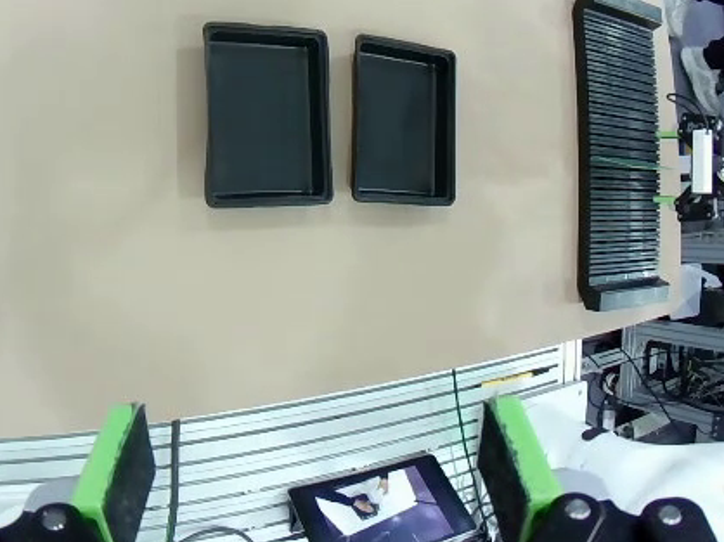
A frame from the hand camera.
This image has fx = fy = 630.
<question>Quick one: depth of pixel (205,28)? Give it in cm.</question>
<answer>57.8</answer>
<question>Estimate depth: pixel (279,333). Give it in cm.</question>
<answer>68.1</answer>
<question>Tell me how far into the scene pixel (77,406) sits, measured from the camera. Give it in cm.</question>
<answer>58.3</answer>
